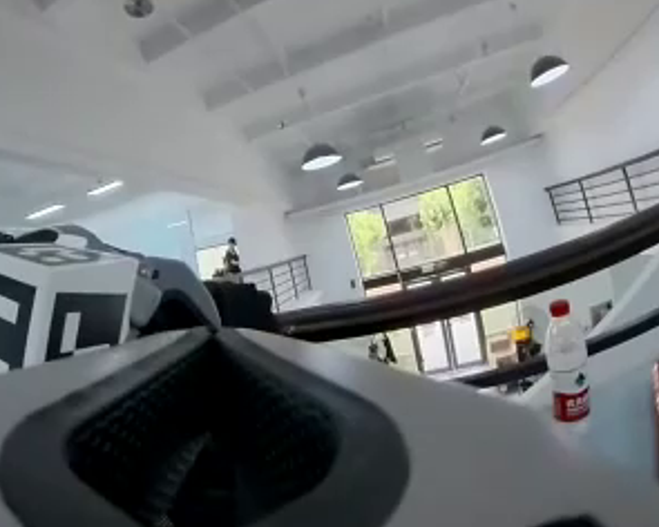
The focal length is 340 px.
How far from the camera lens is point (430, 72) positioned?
4876 mm

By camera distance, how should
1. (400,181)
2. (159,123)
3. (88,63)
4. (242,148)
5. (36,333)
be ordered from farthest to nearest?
(400,181)
(242,148)
(159,123)
(88,63)
(36,333)

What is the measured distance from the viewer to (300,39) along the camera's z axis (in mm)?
3653

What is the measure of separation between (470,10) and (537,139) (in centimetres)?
337.2

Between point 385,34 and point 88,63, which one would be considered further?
point 385,34

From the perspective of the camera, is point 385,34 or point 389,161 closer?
point 385,34

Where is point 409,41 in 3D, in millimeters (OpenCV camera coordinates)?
(1310, -2963, 4162)

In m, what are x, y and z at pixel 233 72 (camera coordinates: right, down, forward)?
(-1.177, -2.491, 3.825)

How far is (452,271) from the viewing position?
744.1 centimetres

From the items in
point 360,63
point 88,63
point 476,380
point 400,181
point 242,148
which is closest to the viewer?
point 476,380

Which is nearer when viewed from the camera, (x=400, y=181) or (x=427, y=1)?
(x=427, y=1)

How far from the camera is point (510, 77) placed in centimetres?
559.4

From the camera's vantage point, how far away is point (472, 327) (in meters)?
7.26

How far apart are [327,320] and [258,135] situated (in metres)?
5.41

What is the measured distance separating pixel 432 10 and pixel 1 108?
4.87 meters

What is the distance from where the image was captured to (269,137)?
5762 mm

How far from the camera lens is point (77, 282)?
0.369 feet

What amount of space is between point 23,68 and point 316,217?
19.541ft

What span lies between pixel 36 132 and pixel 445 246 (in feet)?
23.85

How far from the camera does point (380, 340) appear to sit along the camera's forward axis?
24.959ft

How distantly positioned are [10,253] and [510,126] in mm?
7588

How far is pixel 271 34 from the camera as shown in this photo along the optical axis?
11.067 feet

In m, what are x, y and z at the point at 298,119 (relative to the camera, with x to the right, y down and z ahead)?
(-0.445, -2.393, 5.361)
